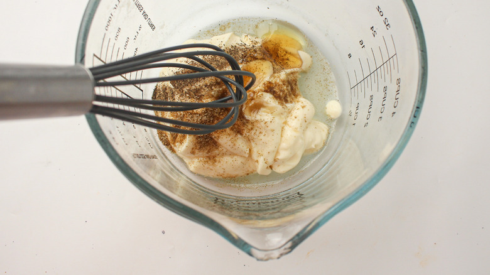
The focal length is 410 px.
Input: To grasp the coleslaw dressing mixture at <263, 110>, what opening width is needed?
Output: 11 cm
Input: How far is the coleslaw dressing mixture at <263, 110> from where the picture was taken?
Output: 25 cm
